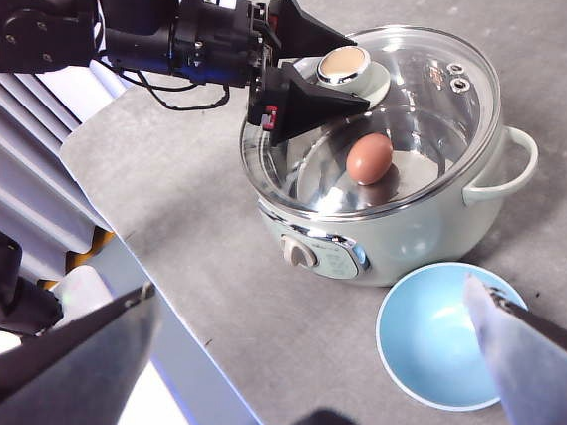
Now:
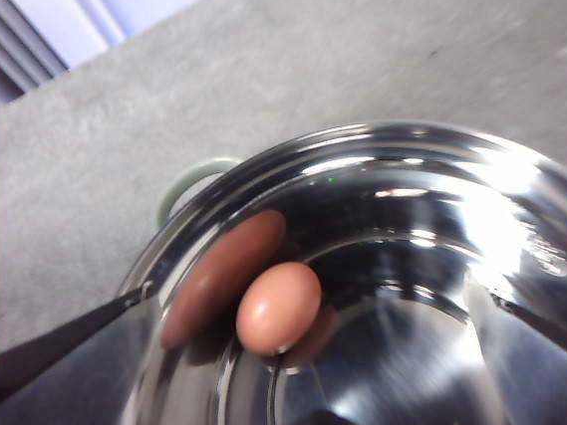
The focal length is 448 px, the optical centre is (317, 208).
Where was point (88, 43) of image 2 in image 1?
[91, 98]
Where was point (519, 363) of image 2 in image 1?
on the gripper
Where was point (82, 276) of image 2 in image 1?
[181, 198]
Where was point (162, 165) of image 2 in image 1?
[212, 130]
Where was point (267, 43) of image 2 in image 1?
hidden
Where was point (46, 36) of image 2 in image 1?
[56, 96]
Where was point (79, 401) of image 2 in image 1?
on the gripper
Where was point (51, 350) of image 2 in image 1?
on the gripper
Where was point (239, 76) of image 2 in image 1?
hidden
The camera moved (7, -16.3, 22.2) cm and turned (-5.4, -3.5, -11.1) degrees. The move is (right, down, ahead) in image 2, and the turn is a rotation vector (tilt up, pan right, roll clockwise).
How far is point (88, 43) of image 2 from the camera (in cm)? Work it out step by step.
Match in image 1: (91, 98)
Lens distortion: small
Corrected for the turn = (91, 98) rotated by (5.4, 3.5, 11.1) degrees = (147, 16)
Disparity in x = 147 - 88 = 59 px
Pixels from centre = 147 - 317 = -170 px
Depth = (focal length · move right - pixels from centre · move ahead) / disparity = (448 · 7 - (-170) · 22.2) / 59 = (3136 - (-3774)) / 59 = 6910 / 59 = 117.1 cm
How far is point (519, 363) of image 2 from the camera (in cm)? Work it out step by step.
Match in image 1: it moves with the camera, so can't triangulate
Estimated depth ≈ 10.7 cm
